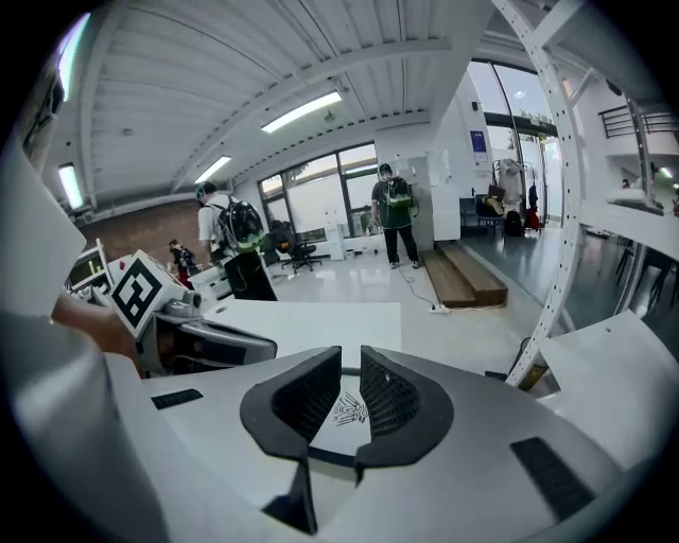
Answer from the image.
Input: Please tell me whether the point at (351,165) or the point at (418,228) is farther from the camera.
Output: Of the point at (351,165) and the point at (418,228), the camera is farther from the point at (351,165).
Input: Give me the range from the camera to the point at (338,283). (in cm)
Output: Judging by eye, the point at (338,283) is 267 cm from the camera.
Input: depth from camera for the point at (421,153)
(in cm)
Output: The image puts the point at (421,153) at a depth of 274 cm.
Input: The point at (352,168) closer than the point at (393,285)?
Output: No.
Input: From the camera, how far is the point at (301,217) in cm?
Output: The point at (301,217) has a depth from the camera of 452 cm.
